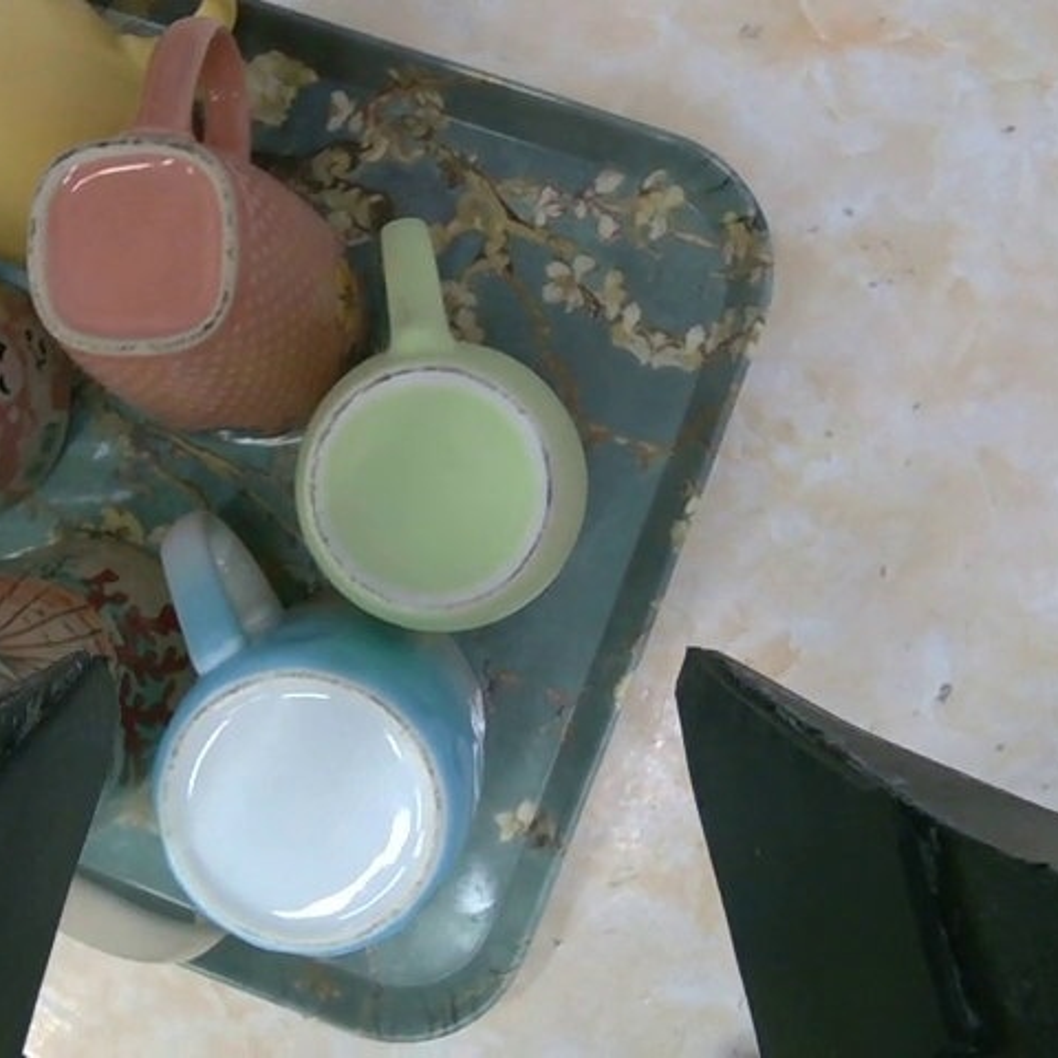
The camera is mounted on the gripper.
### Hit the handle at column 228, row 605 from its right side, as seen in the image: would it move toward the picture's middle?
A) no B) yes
A)

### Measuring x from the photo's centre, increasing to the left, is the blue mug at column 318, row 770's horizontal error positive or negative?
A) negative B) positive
B)

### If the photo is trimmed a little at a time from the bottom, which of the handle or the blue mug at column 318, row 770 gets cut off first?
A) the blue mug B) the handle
A)

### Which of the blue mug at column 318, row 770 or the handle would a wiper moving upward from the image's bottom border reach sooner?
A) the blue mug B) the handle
A)

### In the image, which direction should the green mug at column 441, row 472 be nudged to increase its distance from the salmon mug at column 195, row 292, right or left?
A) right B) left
A)

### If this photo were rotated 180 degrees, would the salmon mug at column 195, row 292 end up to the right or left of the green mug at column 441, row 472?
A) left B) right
B)

